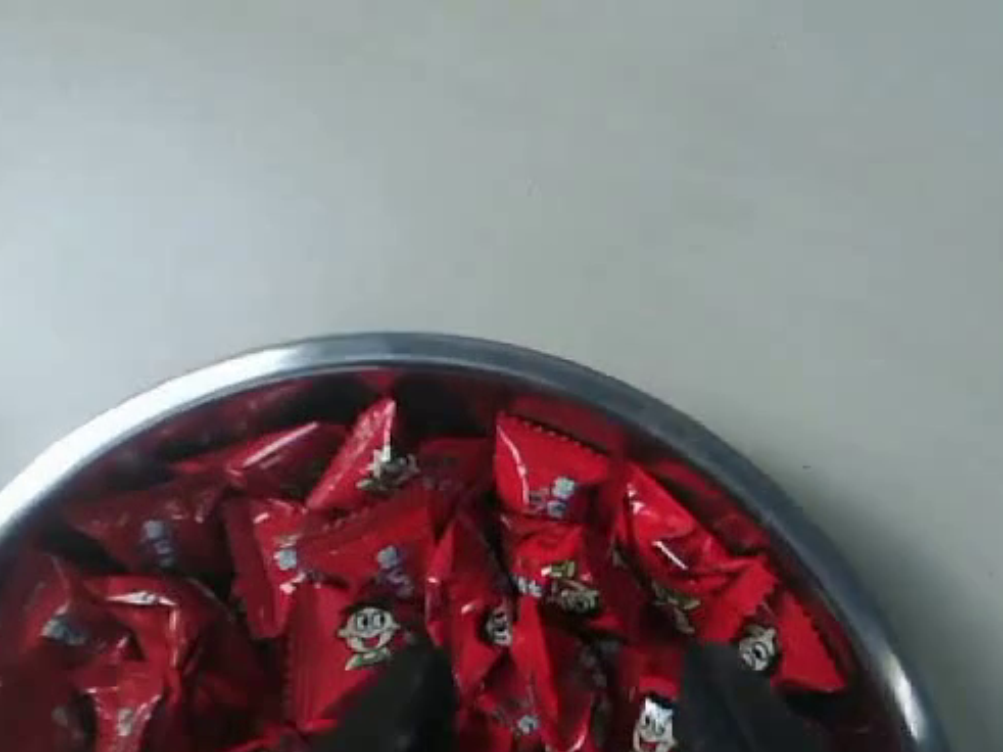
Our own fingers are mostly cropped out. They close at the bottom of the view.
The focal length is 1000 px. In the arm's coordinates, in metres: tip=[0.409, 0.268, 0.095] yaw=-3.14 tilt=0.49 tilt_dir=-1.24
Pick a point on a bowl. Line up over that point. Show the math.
Bowl: pixel (309, 379)
Where the gripper would land: (631, 649)
Gap right in the image ≈ -0.070 m
Gap up in the image ≈ 0.056 m
Image right, in the arm's axes = (cos(yaw), sin(yaw)) = (cos(-3.14), sin(-3.14)) = (-1.000, -0.002)
Image up, in the arm's axes = (-sin(yaw), cos(yaw)) = (0.002, -1.000)
Move = gap right × image right + gap up × image up = -0.070 × (-1.000, -0.002) + 0.056 × (0.002, -1.000) = (0.070, -0.056) m
Target = tip + move = (0.409, 0.268) + (0.070, -0.056) = (0.479, 0.212) m
Length of the move = √(0.070² + (-0.056)²) = 0.090 m
Already lined up (within 0.02 m)? 0.090 ≥ 0.02, so no
